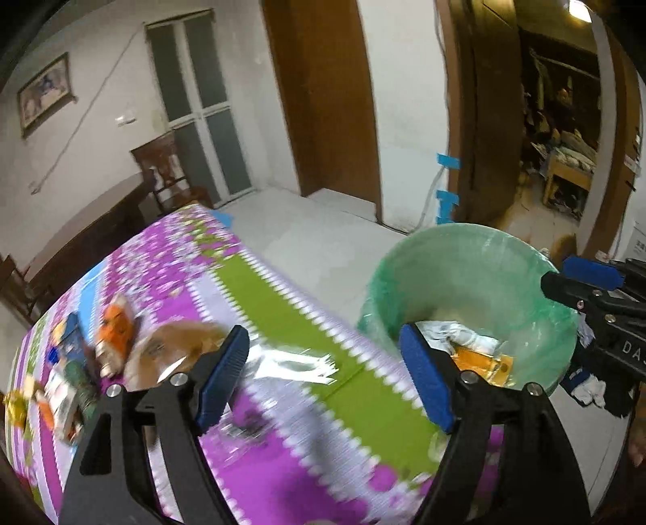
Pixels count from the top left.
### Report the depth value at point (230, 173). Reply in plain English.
The depth of point (230, 173) is 223.6 centimeters.

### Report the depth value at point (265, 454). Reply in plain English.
The depth of point (265, 454) is 12.0 centimeters.

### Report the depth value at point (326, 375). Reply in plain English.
The depth of point (326, 375) is 16.1 centimeters.

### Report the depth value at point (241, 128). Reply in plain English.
The depth of point (241, 128) is 202.6 centimeters.

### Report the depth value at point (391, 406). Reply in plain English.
The depth of point (391, 406) is 13.6 centimeters.

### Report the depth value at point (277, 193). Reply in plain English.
The depth of point (277, 193) is 233.6 centimeters.

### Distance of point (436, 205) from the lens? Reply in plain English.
The estimated depth of point (436, 205) from the camera is 119.4 centimeters.

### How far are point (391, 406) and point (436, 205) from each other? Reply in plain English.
The distance of point (391, 406) from point (436, 205) is about 126.0 centimeters.

